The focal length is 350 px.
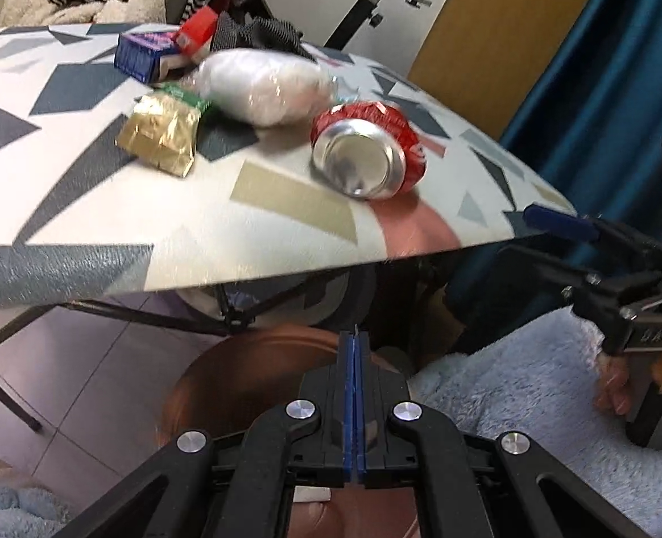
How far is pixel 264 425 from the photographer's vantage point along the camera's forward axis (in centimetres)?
7.5

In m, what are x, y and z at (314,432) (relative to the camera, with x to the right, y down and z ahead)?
(-0.004, 0.040, 0.079)

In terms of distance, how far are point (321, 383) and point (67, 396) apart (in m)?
0.629

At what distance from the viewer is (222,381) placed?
332 millimetres

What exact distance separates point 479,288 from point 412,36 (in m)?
0.994

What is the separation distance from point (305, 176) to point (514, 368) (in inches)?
10.52

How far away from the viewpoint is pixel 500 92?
70.3 cm

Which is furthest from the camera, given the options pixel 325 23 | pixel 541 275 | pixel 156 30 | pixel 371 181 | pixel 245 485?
pixel 325 23

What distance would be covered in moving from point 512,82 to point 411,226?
69.6cm

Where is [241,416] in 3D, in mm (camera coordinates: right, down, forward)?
(-119, 194, 421)

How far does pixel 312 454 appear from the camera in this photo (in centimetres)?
7.2

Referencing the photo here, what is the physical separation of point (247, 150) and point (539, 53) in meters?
0.781

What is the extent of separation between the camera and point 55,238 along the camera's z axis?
0.140 m

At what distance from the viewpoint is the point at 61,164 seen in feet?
0.563

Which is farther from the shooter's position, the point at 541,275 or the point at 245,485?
the point at 541,275

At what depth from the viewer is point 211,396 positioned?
33.0 cm

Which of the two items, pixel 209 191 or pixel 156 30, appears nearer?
pixel 209 191

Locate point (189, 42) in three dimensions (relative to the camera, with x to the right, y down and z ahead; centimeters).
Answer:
(-14.0, -21.4, 26.6)

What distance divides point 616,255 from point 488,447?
0.632 feet

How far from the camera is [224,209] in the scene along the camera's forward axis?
20.2cm

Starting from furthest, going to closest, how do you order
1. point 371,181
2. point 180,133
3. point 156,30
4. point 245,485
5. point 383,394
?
1. point 156,30
2. point 371,181
3. point 180,133
4. point 383,394
5. point 245,485

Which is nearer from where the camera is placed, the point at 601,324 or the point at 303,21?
the point at 601,324

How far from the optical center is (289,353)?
0.354m
